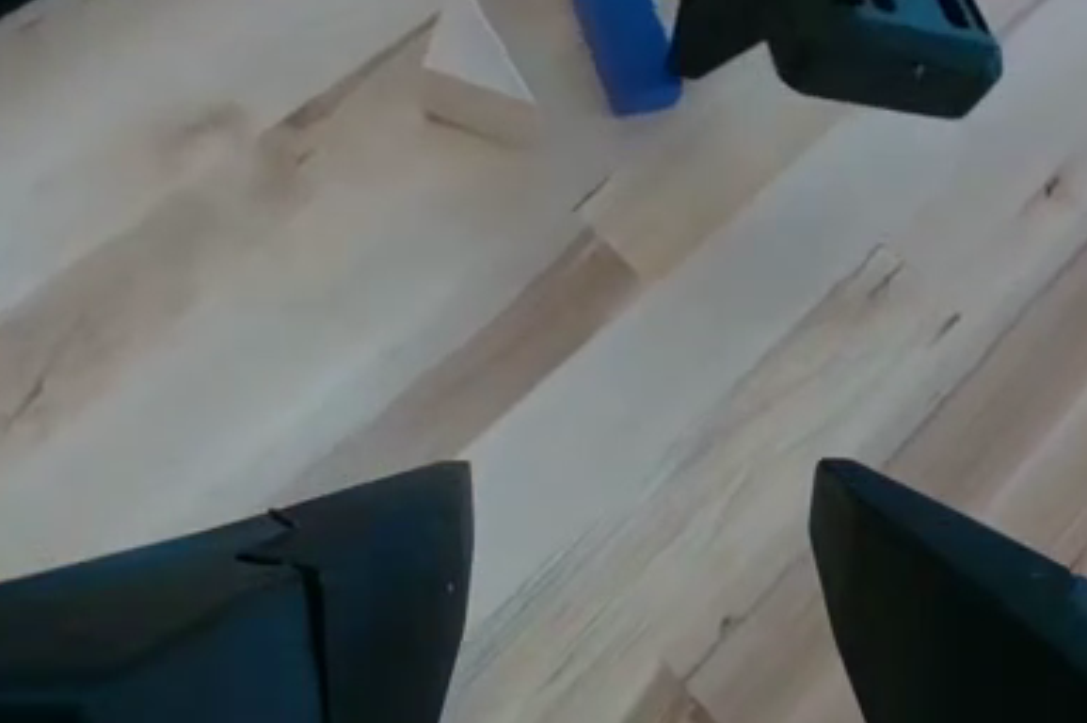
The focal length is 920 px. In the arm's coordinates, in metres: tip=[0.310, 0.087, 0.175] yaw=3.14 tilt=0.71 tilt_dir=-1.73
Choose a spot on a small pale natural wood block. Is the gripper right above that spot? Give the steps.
Small pale natural wood block: at (472, 94)
Spot straight below the gripper: (512, 610)
Offset right in the picture ≈ -0.019 m
Offset up in the picture ≈ 0.168 m
Picture right, in the arm's axes = (cos(yaw), sin(yaw)) = (cos(3.14), sin(3.14)) = (-1.000, 0.002)
Picture up, in the arm's axes = (-sin(yaw), cos(yaw)) = (-0.002, -1.000)
Move = offset right × picture right + offset up × picture up = -0.019 × (-1.000, 0.002) + 0.168 × (-0.002, -1.000) = (0.019, -0.168) m
Goal = tip + move = (0.310, 0.087) + (0.019, -0.168) = (0.329, -0.081) m
Length of the move = √(0.019² + (-0.168)²) = 0.169 m
Lined up (within 0.02 m)? 0.169 ≥ 0.02, so no
